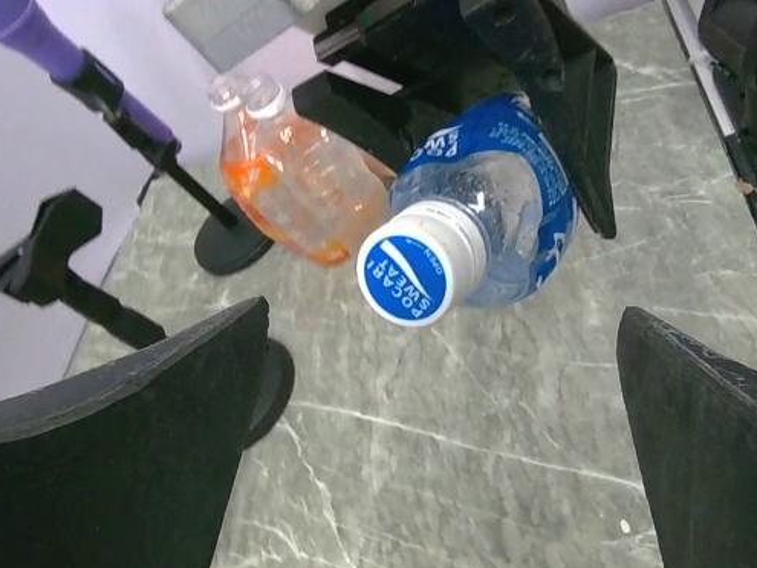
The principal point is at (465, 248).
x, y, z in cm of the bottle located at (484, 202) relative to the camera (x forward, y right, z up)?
(18.7, 0.6, 1.4)

